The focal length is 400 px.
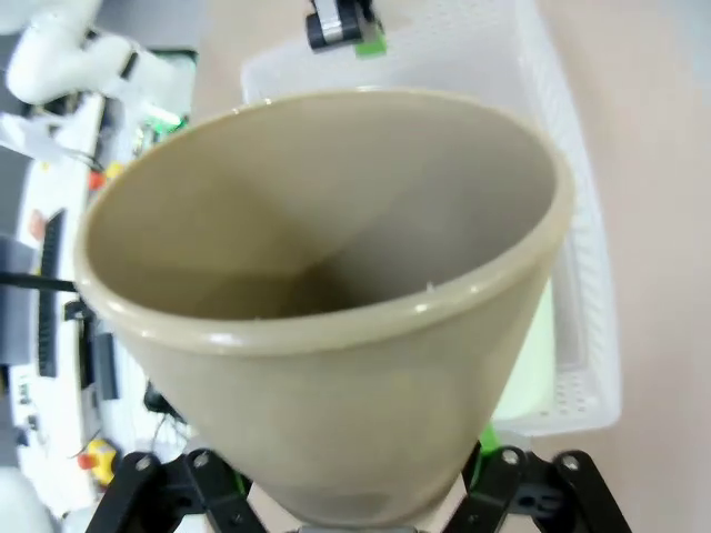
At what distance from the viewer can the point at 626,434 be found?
238 mm

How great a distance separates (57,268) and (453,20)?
3.353ft

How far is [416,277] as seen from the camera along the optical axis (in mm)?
124

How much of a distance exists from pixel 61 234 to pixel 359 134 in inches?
41.38

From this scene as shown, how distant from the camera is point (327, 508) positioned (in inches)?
3.34

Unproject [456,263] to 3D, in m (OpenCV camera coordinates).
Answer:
(0.027, -0.005, 0.111)

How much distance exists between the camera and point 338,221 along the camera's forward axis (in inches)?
4.79

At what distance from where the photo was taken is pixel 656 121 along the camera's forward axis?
0.820ft

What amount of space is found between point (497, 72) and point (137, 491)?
0.373 meters

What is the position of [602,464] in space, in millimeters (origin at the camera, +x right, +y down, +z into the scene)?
(183, 138, 242)

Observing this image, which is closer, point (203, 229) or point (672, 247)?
point (203, 229)

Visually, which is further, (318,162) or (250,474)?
(318,162)

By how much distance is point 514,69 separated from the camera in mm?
304

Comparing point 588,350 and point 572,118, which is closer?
point 572,118

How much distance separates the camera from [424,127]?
98mm

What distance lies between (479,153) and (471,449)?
0.072 metres

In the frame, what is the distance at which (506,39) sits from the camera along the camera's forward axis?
26.9 cm
